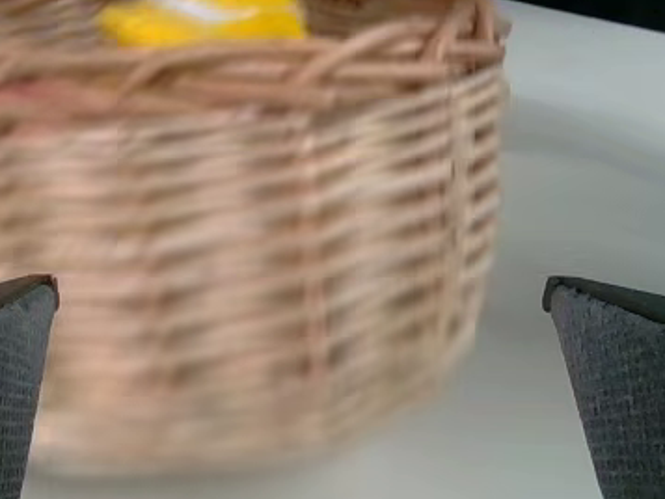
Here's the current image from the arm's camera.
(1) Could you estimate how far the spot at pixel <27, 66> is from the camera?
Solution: Maybe 14.3 centimeters.
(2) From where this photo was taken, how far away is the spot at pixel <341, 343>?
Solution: Close to 18.1 centimeters.
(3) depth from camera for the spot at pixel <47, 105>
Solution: The spot at pixel <47, 105> sits about 14.2 centimeters away.
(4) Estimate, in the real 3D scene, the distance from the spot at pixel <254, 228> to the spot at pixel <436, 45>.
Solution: Straight line: 6.4 centimeters.
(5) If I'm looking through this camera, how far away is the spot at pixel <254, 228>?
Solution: I'd say 15.9 centimeters.
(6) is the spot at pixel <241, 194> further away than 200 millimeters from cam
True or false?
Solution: false
